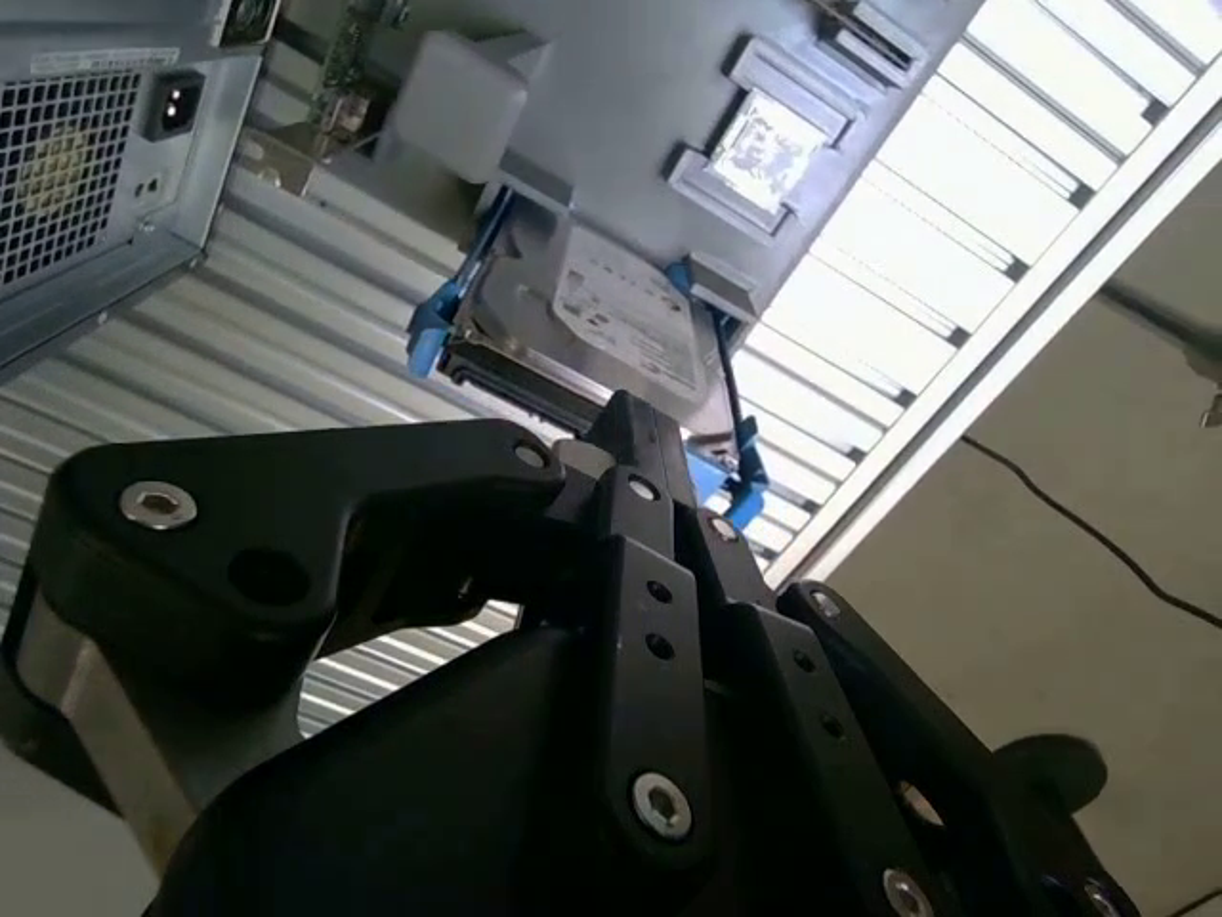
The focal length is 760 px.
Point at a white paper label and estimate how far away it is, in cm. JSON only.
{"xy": [617, 300], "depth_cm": 28.3}
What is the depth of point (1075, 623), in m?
1.55
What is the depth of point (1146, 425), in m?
1.30
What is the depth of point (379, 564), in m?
0.09
